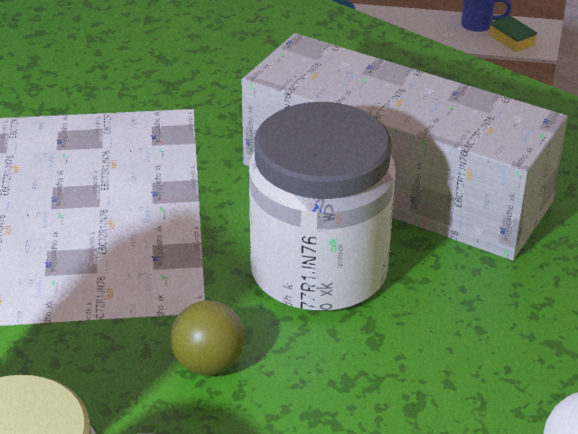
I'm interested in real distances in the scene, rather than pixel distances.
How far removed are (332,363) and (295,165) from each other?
0.112 m

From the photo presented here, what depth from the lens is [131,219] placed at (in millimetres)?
767

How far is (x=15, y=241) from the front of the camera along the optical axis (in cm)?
75.0

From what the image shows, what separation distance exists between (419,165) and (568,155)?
142 millimetres

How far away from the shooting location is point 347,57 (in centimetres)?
79.1

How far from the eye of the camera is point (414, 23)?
2.661m

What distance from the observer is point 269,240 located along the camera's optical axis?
2.225ft

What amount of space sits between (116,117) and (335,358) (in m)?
0.276

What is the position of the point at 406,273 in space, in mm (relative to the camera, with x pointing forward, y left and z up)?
(729, -70, -34)

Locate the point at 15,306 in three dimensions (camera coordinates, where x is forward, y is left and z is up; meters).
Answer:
(0.704, 0.157, -0.052)

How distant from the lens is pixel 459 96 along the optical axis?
0.756 metres

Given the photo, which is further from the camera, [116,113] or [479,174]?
[116,113]

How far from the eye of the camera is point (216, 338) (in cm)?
63.9

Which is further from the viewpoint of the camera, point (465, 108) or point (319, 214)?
point (465, 108)

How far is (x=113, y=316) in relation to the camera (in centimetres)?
69.8

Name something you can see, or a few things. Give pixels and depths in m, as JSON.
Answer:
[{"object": "jar", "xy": [321, 205], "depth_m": 0.651}]

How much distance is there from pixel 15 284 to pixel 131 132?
165 millimetres

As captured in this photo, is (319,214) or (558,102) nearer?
(319,214)
